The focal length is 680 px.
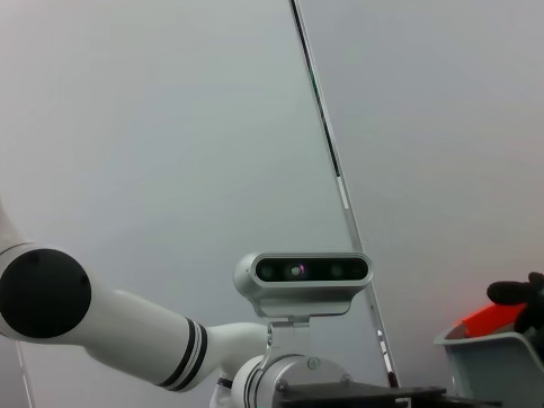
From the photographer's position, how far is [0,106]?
80.5 cm

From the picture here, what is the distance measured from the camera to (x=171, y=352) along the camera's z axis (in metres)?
0.490

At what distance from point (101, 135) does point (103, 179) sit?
0.159ft

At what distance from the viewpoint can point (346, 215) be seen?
2.311 ft

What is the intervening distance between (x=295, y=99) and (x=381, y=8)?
130mm

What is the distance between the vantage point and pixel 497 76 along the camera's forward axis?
0.712 meters

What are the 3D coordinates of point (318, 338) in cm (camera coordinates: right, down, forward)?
(4.8, 13.9, 69.9)

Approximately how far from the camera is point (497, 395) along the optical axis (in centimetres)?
47.7

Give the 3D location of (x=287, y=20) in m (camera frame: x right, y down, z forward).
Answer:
(0.017, -0.193, 0.728)

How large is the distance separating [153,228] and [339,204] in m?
0.205

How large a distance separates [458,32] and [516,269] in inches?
10.01

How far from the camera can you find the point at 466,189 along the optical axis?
0.699m

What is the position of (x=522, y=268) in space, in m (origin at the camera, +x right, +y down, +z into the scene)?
(0.256, 0.066, 0.690)

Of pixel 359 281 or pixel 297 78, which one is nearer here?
pixel 359 281

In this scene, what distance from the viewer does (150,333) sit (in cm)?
48.2

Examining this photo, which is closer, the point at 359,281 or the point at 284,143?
the point at 359,281

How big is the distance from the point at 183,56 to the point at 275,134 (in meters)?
0.129

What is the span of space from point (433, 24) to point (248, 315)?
360mm

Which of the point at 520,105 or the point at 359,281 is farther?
the point at 520,105

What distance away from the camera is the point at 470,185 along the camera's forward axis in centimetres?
69.9

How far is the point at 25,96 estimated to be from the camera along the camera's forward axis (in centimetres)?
79.6
